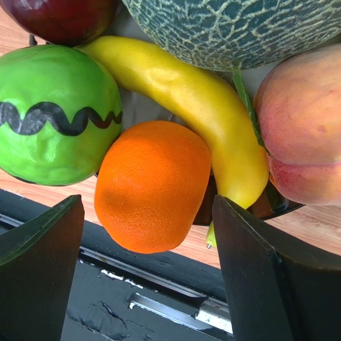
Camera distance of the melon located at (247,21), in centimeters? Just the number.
10.2

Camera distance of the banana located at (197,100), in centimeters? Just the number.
17.0

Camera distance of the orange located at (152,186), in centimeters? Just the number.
14.2

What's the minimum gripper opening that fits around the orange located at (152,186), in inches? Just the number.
2.1

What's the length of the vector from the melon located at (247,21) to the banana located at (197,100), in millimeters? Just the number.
69

